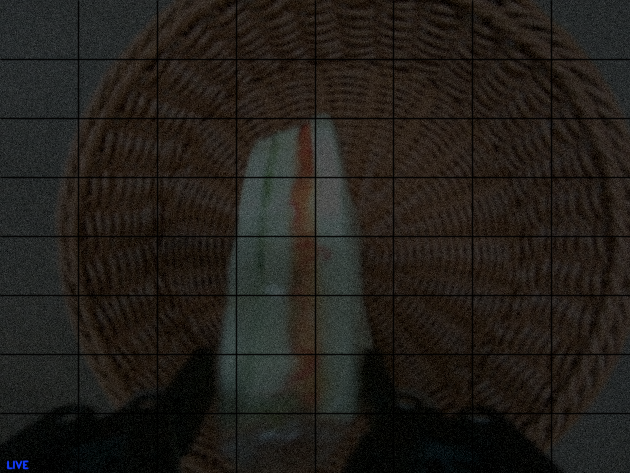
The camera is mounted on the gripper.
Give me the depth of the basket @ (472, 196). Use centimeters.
Around 22.1 cm
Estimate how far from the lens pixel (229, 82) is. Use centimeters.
Around 21.7 cm
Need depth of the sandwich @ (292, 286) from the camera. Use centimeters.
Around 15.2 cm
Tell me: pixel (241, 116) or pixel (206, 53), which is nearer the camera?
Pixel (206, 53)
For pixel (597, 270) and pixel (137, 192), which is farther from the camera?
Pixel (137, 192)
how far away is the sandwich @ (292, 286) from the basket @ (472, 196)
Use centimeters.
Around 12.9 cm
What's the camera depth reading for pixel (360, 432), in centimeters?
Around 23.1 cm
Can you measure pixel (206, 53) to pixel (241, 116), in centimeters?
Around 4.0 cm
